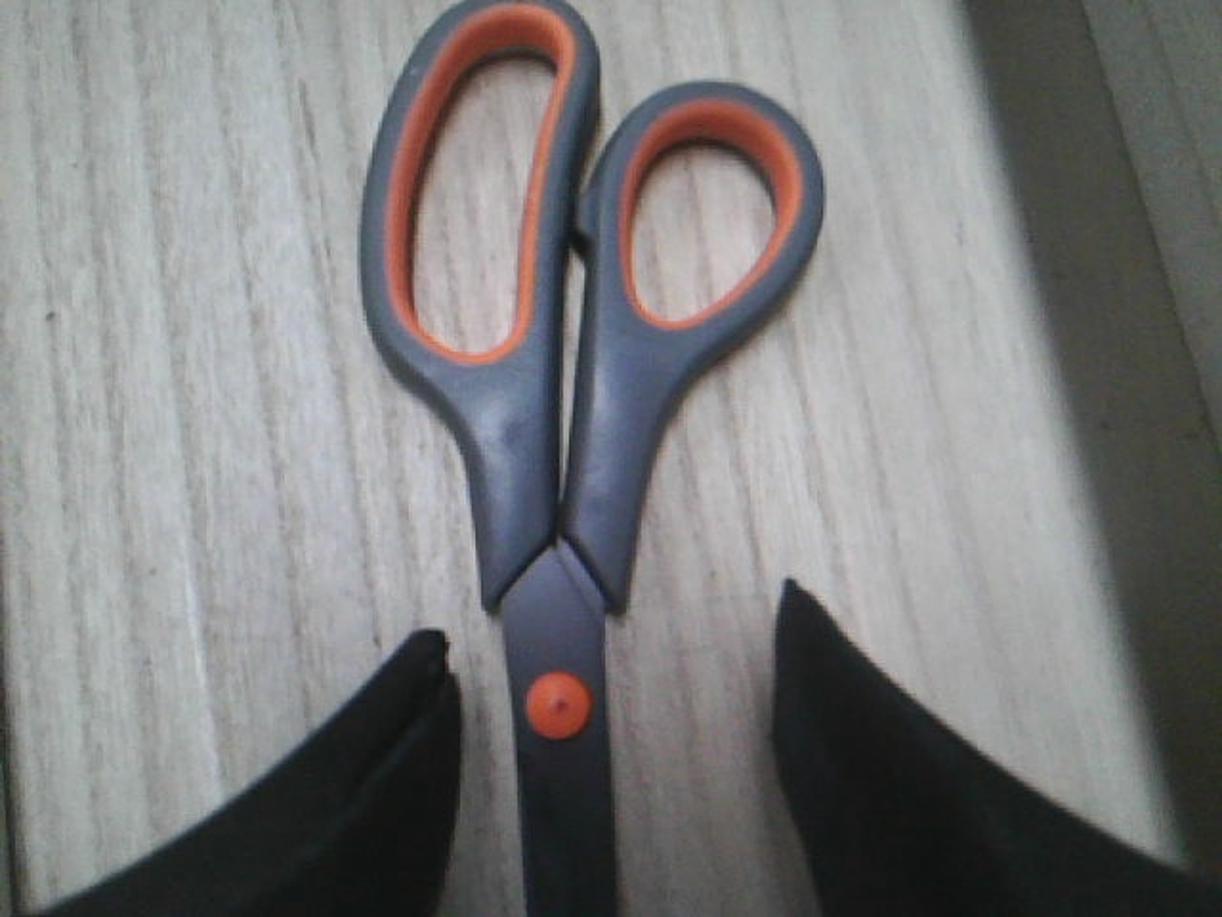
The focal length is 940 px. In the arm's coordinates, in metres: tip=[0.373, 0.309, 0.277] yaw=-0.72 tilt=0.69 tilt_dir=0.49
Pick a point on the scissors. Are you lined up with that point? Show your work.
Scissors: at (554, 545)
Spot straight below the gripper: (568, 699)
Offset right in the picture ≈ -0.001 m
Offset up in the picture ≈ 0.024 m
Picture right, in the arm's axes = (cos(yaw), sin(yaw)) = (cos(-0.72), sin(-0.72)) = (0.752, -0.659)
Picture up, in the arm's axes = (-sin(yaw), cos(yaw)) = (0.659, 0.752)
Move = offset right · picture right + offset up · picture up = -0.001 · (0.752, -0.659) + 0.024 · (0.659, 0.752) = (0.015, 0.019) m
New position = tip + move = (0.373, 0.309) + (0.015, 0.019) = (0.388, 0.328) m
Distance to move = √(0.015² + 0.019²) = 0.024 m
Lined up (within 0.02 m)? 0.024 ≥ 0.02, so no
